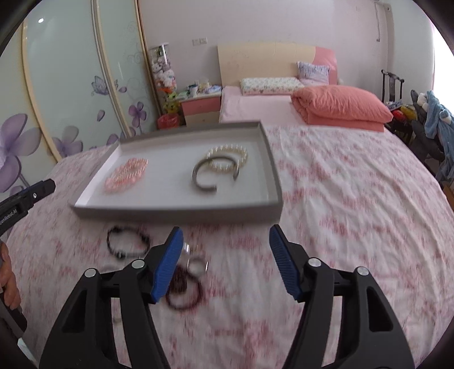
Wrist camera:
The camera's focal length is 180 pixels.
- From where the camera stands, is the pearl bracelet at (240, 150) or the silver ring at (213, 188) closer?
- The silver ring
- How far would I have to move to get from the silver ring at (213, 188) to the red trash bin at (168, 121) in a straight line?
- 1814 mm
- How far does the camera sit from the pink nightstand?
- 1779 mm
